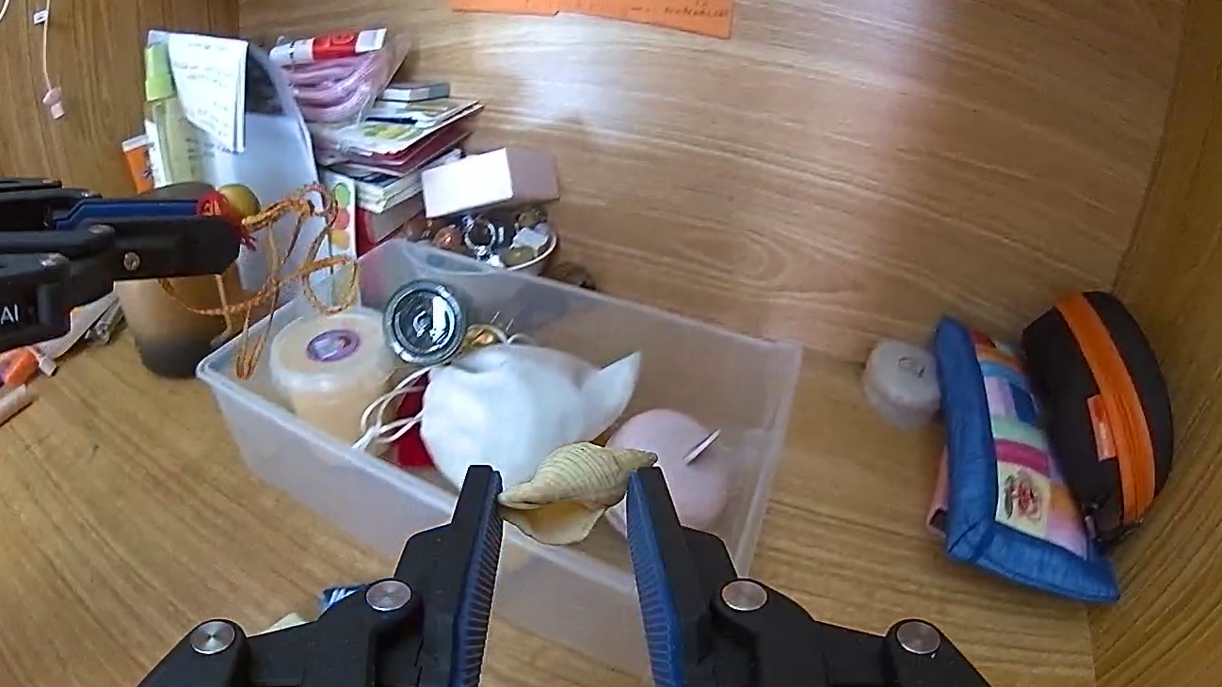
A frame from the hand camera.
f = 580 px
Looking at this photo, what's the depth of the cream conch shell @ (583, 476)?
roughly 128 mm
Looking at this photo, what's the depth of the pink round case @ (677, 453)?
roughly 249 mm
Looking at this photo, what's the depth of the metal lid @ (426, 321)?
roughly 271 mm
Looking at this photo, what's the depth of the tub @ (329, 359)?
roughly 275 mm
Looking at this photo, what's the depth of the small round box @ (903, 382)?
roughly 343 mm
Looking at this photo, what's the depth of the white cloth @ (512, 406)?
roughly 246 mm
